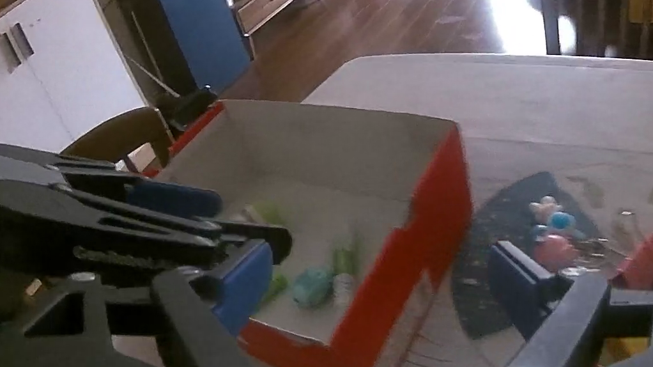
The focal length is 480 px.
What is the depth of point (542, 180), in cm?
44.3
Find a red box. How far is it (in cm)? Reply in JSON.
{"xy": [383, 176], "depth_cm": 45.2}
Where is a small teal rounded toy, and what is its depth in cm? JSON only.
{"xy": [312, 288], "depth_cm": 38.0}
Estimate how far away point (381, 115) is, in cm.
40.7
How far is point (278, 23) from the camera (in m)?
3.050
